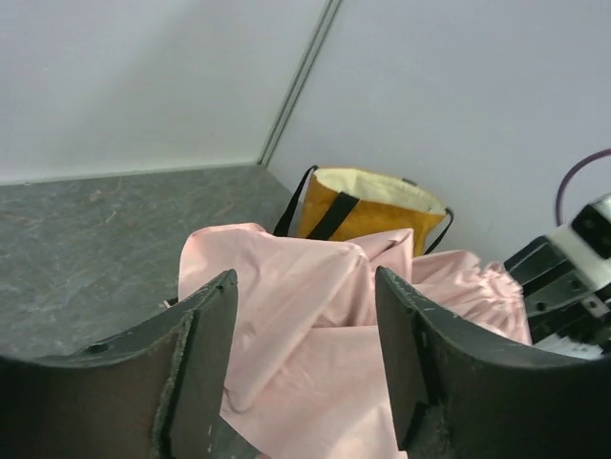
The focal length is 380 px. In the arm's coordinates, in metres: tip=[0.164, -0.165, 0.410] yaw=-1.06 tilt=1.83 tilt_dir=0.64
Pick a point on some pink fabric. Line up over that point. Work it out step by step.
Pink fabric: pixel (306, 396)
Where the gripper would land: below the picture
Offset right in the picture ≈ 0.053 m
Offset up in the picture ≈ 0.030 m
Picture right, in the arm's axes = (cos(yaw), sin(yaw)) = (cos(-1.06), sin(-1.06)) = (0.489, -0.872)
Picture up, in the arm's axes = (-sin(yaw), cos(yaw)) = (0.872, 0.489)
Move = offset right · picture right + offset up · picture up = 0.053 · (0.489, -0.872) + 0.030 · (0.872, 0.489) = (0.052, -0.032) m
Target = tip + move = (0.164, -0.165) + (0.052, -0.032) = (0.216, -0.197) m
Length of the move = √(0.052² + (-0.032)²) = 0.061 m
Lined up to begin with (within 0.02 m)? 0.061 ≥ 0.02, so no
